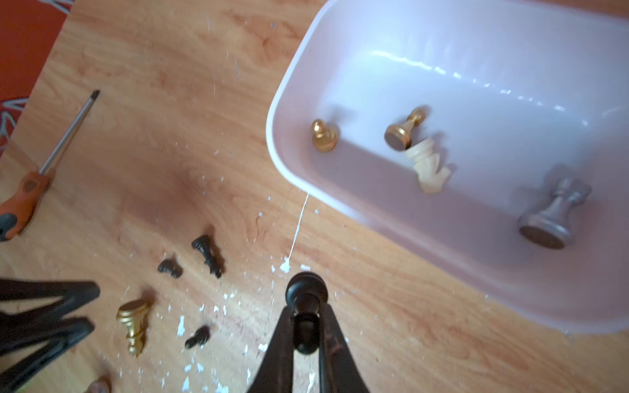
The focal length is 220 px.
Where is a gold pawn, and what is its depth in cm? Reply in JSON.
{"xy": [323, 136], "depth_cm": 21.2}
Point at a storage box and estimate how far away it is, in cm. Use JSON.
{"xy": [276, 150], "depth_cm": 17.2}
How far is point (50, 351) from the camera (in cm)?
13.7
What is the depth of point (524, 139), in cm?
18.1
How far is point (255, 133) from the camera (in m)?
0.259
